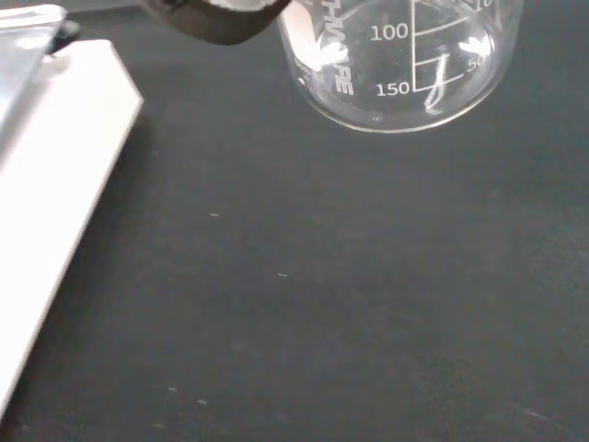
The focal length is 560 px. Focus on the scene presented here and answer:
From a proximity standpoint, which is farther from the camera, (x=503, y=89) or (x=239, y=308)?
(x=503, y=89)

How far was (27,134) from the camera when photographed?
0.931 ft

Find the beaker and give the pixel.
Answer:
(400, 64)

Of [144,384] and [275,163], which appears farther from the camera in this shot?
[275,163]

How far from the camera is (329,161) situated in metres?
0.320

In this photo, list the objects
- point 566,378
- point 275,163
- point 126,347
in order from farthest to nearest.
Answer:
1. point 275,163
2. point 126,347
3. point 566,378

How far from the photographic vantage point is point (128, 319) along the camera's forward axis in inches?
10.87

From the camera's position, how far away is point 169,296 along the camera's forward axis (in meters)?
0.280

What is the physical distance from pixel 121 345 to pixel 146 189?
3.95 inches

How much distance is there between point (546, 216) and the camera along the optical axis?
0.274 meters

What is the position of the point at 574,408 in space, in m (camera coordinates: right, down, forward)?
(0.107, 0.072, 0.218)

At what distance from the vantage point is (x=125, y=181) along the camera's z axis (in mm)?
337

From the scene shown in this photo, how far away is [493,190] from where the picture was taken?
11.38 inches

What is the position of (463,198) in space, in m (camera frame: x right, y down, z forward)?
(0.085, -0.012, 0.289)

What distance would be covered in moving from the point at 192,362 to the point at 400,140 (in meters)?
0.167

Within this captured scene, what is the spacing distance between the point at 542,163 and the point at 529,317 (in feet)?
0.302

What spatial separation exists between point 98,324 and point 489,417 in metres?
0.182

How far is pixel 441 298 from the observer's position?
25.6 cm
